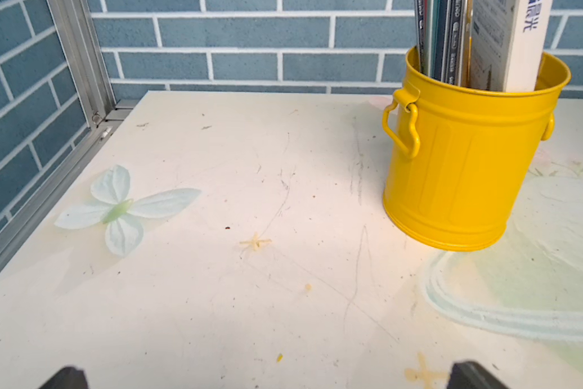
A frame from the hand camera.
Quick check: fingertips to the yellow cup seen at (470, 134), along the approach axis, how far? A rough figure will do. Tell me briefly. About 14 centimeters.
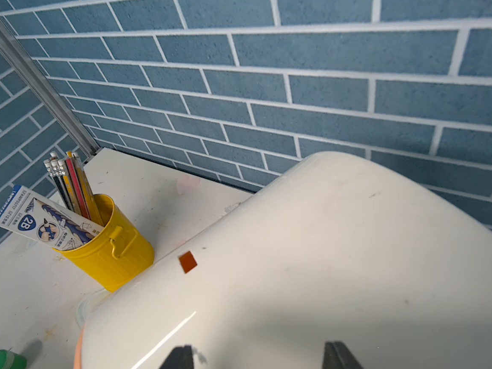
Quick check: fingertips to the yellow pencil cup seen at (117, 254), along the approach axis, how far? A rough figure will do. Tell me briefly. About 25 centimeters.
